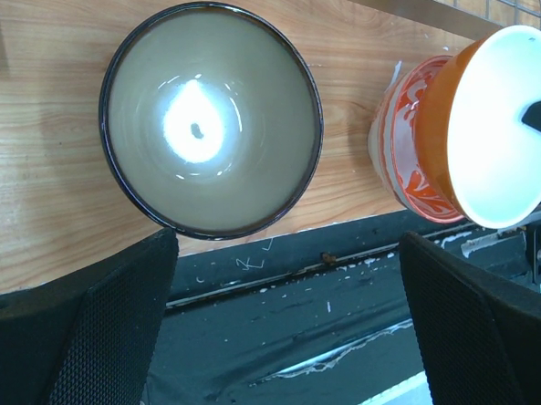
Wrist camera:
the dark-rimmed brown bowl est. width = 11.1 cm
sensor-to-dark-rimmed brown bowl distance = 23.6 cm
